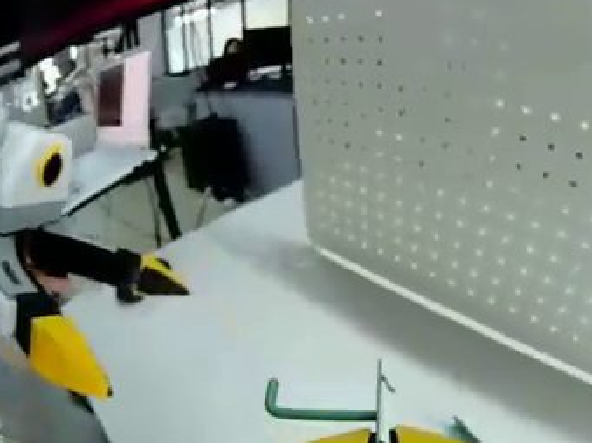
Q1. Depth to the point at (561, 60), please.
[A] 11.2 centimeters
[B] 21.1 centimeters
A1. B

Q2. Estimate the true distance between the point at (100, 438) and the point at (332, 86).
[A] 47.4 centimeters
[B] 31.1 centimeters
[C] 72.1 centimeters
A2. A

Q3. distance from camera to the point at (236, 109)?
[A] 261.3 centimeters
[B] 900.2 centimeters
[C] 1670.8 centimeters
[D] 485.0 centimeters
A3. A

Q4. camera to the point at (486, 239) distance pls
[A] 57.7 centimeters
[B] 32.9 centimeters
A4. B

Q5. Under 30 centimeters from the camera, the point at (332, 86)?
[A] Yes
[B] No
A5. B

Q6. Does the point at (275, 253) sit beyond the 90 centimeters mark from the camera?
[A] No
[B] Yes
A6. A

